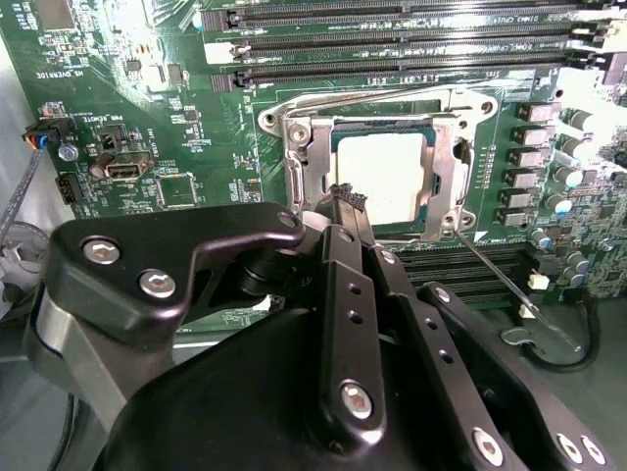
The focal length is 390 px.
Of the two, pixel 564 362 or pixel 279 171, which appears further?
pixel 564 362

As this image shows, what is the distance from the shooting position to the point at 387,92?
0.520 feet

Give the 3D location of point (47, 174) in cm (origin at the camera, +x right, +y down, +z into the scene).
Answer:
(-12.6, -2.8, 18.3)

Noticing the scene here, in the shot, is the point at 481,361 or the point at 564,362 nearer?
the point at 481,361

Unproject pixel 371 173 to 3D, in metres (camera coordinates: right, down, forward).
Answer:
(0.026, -0.026, 0.170)

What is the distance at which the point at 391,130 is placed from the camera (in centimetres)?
16.5

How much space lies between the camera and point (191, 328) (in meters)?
0.222

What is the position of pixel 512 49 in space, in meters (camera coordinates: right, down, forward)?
(0.081, -0.073, 0.154)

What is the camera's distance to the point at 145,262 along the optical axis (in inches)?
2.99

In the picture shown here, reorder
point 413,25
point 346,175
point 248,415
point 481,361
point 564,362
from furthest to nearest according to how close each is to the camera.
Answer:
1. point 564,362
2. point 346,175
3. point 413,25
4. point 481,361
5. point 248,415

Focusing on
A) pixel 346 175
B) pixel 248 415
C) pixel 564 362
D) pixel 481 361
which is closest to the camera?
pixel 248 415

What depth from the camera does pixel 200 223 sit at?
0.095 metres

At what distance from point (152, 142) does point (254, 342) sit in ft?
0.402

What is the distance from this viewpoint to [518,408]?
0.299 ft

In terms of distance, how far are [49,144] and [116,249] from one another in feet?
0.401

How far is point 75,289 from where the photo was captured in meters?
0.068

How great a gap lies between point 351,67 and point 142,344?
128mm

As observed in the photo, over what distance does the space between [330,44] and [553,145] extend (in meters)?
0.114

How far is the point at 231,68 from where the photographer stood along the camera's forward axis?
151 mm

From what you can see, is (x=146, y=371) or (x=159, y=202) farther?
(x=159, y=202)

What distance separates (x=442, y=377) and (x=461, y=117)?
0.121 meters

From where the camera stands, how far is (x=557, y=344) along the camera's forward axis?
20.9 centimetres

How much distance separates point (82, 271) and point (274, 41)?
11.4 centimetres
